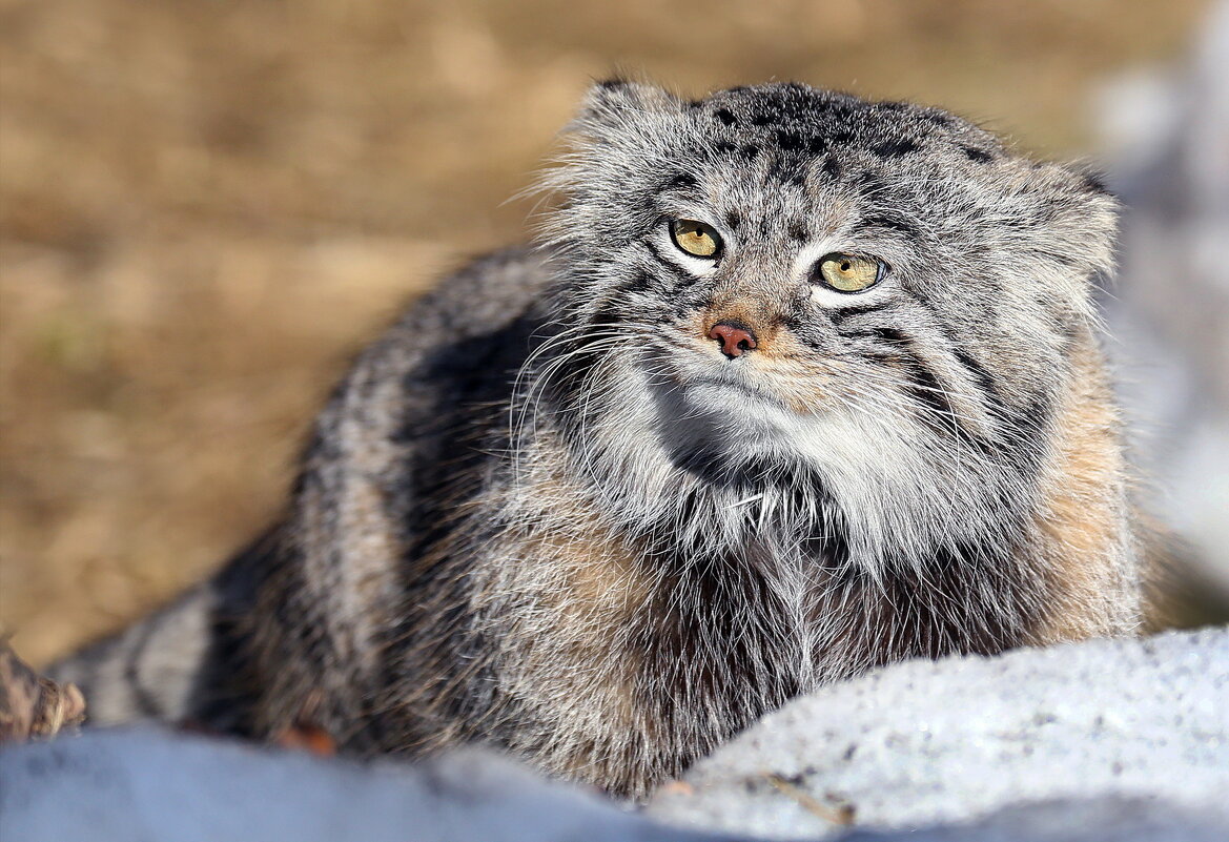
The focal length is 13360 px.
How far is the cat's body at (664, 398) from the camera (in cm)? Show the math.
Opposite edges: (129, 630), (1137, 630)
True size ≈ 26.9 cm
Apparent size = 1137 - 129 = 1008 px
Distance = focal length × true size / apparent size = 13360 × 26.9 / 1008 = 356.5 cm
